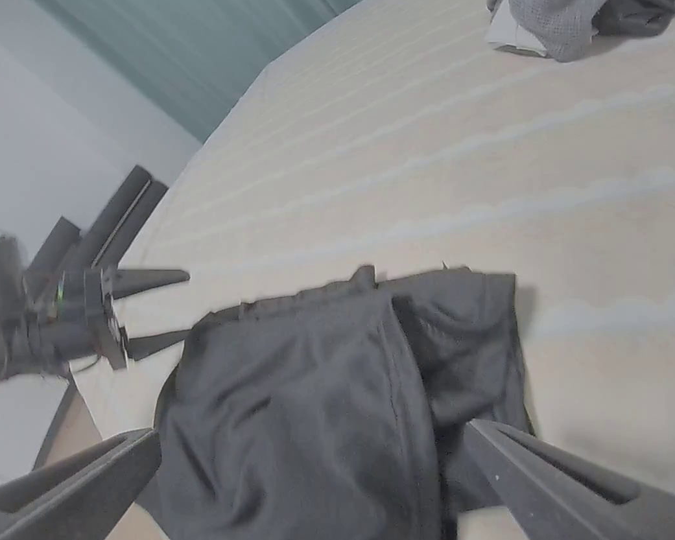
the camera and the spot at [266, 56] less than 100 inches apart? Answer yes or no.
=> yes
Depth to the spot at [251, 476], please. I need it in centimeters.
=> approximately 17.2 centimeters
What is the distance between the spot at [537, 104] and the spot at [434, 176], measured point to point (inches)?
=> approximately 4.1 inches
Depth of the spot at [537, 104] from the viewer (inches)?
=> approximately 9.1 inches
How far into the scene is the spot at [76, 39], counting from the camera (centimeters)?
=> approximately 169.9 centimeters
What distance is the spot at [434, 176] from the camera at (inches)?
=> approximately 10.4 inches
